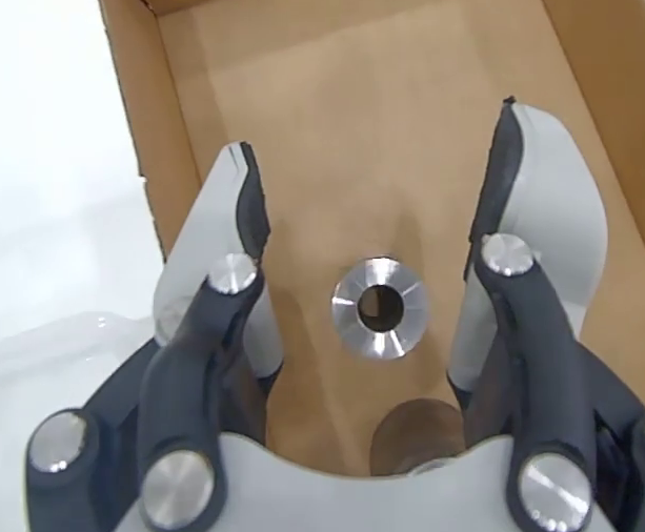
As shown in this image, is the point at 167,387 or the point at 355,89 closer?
the point at 167,387

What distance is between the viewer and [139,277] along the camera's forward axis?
26.3cm

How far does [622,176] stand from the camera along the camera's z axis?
0.752 ft

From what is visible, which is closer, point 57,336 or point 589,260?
point 589,260

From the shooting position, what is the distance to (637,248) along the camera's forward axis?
0.24 meters

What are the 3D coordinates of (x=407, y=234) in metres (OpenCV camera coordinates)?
(0.039, -0.015, 0.246)

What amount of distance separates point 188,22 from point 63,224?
11.8cm

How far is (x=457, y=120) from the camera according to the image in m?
0.24

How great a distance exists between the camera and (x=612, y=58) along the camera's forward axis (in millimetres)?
201

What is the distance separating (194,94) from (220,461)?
0.720ft

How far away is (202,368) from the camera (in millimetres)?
80

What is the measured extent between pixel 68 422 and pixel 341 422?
18.3 cm

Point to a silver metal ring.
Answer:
(381,306)

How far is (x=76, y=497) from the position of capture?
0.246ft

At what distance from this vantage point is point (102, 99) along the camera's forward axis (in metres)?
0.26

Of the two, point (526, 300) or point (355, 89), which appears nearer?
point (526, 300)

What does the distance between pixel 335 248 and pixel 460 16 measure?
0.14 m

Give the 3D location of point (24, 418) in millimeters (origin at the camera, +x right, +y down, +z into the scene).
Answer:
(-138, 69, 269)
